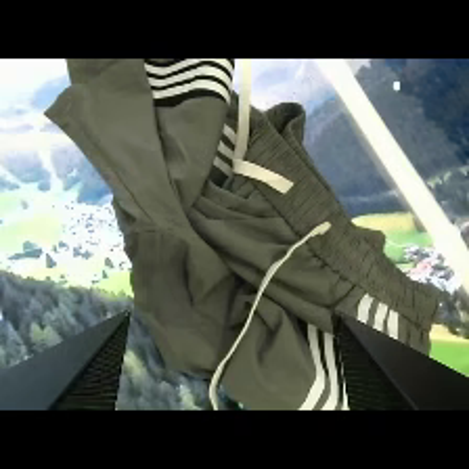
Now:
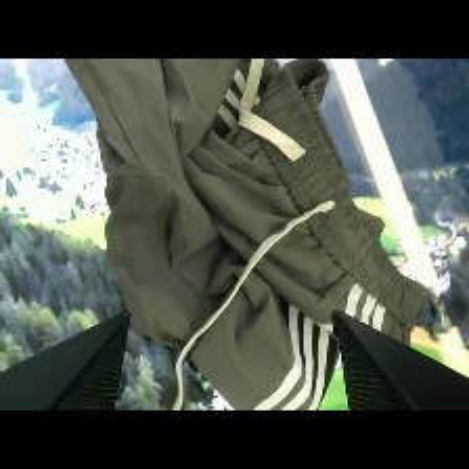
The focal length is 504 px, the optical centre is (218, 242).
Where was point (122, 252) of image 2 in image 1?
[148, 299]
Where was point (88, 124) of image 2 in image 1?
[107, 197]
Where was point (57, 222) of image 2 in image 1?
[92, 283]
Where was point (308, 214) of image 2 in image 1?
[305, 237]
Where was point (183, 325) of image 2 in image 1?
[210, 356]
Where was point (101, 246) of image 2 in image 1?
[132, 295]
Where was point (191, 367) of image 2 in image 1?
[226, 391]
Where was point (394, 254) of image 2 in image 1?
[403, 262]
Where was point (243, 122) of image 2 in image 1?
[236, 169]
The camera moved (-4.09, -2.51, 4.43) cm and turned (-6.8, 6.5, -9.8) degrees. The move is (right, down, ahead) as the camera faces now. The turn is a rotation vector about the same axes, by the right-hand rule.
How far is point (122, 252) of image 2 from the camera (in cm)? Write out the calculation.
Match in image 1: (148, 299)
Lens distortion: small
Corrected for the turn = (148, 299) rotated by (6.8, -6.5, 9.8) degrees = (85, 222)
Parallax in x = 85 − 122 = -37 px
Pixels from centre = 85 − 218 = -133 px
Depth = (focal length × move right − pixels from centre × move ahead) / parallax = (504 × (-4.09) − (-133) × 4.43) / (-37) = (-2061.36 − (-589.19)) / (-37) = -1472.17 / (-37) = 39.8 cm
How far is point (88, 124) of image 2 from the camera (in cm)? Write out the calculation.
Match in image 1: (107, 197)
Lens distortion: small
Corrected for the turn = (107, 197) rotated by (6.8, -6.5, 9.8) degrees = (58, 109)
Parallax in x = 58 − 88 = -30 px
Pixels from centre = 58 − 218 = -160 px
Depth = (focal length × move right − pixels from centre × move ahead) / parallax = (504 × (-4.09) − (-160) × 4.43) / (-30) = (-2061.36 − (-708.8)) / (-30) = -1352.56 / (-30) = 45.1 cm
